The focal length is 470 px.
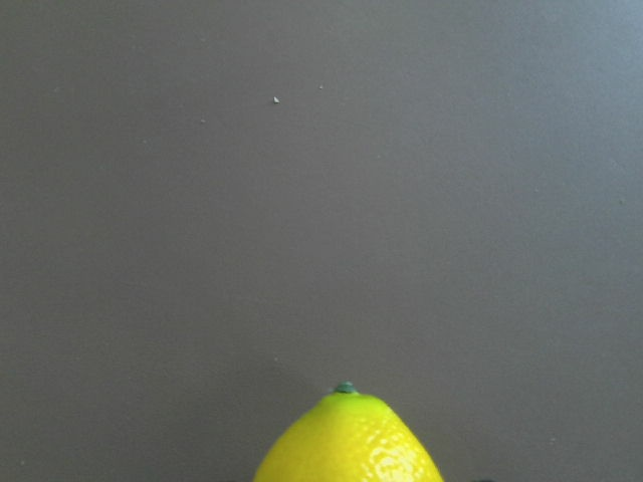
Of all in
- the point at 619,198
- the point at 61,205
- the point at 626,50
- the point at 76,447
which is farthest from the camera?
the point at 626,50

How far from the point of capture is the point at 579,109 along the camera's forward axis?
0.224 meters

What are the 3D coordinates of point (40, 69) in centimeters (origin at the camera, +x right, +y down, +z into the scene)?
(-12.4, -7.7, 20.5)

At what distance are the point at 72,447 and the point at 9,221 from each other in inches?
3.61

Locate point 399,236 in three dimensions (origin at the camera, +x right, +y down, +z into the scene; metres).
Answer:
(0.033, -0.003, 0.199)

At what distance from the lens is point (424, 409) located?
0.181 m

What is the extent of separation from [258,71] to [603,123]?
165mm

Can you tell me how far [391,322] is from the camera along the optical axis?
189mm

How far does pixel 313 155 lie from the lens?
0.206 meters

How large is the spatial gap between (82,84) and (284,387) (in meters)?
0.157

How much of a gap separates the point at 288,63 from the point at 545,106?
123mm

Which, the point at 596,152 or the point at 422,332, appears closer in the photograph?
the point at 422,332

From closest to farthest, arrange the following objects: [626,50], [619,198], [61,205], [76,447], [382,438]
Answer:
[382,438] < [76,447] < [61,205] < [619,198] < [626,50]

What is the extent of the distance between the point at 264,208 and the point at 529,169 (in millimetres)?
121

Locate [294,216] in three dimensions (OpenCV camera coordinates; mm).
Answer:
(-11, -12, 197)

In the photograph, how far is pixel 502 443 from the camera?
0.591ft

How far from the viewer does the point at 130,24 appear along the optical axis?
0.215 meters

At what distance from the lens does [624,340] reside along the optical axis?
195 mm

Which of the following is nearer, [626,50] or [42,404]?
[42,404]

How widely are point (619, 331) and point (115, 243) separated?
0.212 m

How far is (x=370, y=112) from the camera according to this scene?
0.214 meters

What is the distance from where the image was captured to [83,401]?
0.171 m

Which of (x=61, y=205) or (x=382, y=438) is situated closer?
(x=382, y=438)
